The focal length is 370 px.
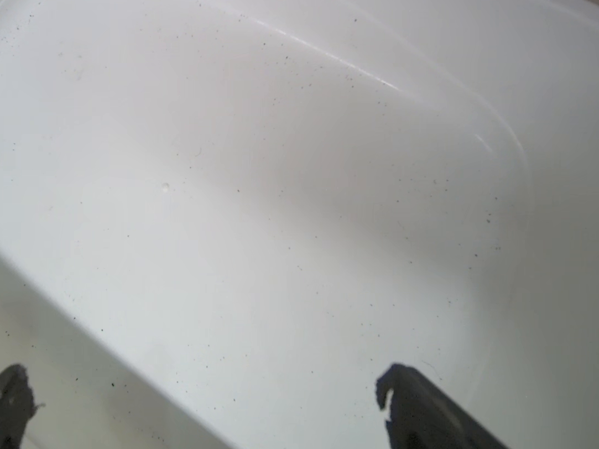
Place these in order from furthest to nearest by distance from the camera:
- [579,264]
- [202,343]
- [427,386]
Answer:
[202,343] > [579,264] > [427,386]

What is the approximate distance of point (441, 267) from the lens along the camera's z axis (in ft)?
0.869

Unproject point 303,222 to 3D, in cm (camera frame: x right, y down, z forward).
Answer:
(0.0, -0.2, 26.3)

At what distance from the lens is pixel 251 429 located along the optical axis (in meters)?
0.249

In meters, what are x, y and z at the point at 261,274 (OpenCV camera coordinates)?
(-0.028, 0.031, 0.258)

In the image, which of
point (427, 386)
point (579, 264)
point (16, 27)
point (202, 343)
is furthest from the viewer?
point (16, 27)

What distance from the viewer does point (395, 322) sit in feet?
0.853

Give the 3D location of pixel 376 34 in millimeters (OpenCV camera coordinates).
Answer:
(49, -117, 254)

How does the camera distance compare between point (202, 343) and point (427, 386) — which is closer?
point (427, 386)

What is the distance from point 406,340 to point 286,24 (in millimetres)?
221

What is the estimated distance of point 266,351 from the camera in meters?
0.254

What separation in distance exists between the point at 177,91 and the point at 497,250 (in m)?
0.237

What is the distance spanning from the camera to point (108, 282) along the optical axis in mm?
252

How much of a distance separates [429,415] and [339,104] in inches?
8.47

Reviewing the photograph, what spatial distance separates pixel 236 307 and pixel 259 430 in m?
0.070

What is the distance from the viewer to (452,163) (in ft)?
0.894

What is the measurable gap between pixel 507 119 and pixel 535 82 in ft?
0.115

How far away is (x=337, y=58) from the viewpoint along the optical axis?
0.910 ft

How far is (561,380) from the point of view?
0.205 meters

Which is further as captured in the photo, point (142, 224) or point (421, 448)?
point (142, 224)

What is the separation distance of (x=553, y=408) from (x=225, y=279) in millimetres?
170

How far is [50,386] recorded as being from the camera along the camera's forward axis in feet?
0.796

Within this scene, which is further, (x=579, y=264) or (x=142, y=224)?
(x=142, y=224)
